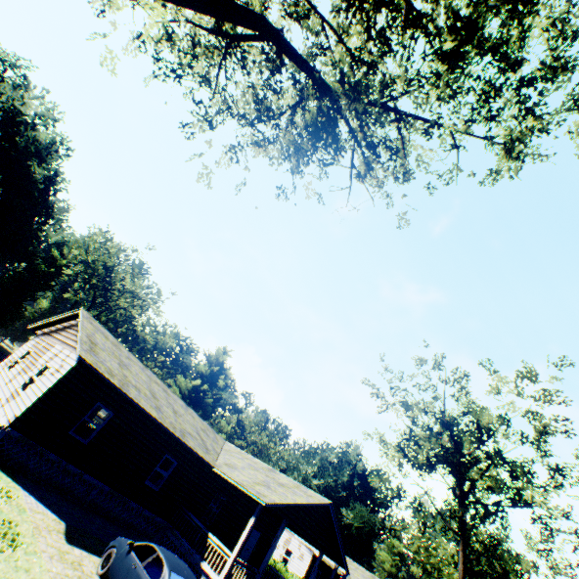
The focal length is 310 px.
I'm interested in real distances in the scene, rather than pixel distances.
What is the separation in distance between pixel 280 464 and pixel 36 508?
5697 centimetres

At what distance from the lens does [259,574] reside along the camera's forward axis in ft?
51.9

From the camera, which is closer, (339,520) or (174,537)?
(174,537)

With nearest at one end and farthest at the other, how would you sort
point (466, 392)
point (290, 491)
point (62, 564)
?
point (62, 564) < point (290, 491) < point (466, 392)

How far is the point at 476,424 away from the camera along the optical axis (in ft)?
78.4

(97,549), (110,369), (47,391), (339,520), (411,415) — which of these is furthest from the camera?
(339,520)

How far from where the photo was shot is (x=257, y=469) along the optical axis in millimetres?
20686

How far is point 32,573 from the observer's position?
7745 millimetres

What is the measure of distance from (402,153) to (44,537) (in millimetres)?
19170

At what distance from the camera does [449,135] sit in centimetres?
1214

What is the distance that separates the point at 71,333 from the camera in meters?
17.8

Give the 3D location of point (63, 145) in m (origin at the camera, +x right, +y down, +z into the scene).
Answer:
(-54.08, -34.47, 73.38)

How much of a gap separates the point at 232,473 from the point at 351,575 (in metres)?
34.2

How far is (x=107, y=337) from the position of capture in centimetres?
1832

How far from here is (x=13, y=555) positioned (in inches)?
309

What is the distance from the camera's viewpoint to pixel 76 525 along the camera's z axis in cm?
1210

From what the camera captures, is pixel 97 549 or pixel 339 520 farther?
pixel 339 520

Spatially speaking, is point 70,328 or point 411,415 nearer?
point 70,328

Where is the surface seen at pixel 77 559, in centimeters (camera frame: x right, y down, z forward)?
(-661, 842, 986)

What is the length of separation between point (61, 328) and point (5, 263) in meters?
72.3

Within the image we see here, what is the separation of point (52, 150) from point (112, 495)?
252 ft

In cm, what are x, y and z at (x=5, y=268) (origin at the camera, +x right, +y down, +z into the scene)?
(-6449, -484, 7017)

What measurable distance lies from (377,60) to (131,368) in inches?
745
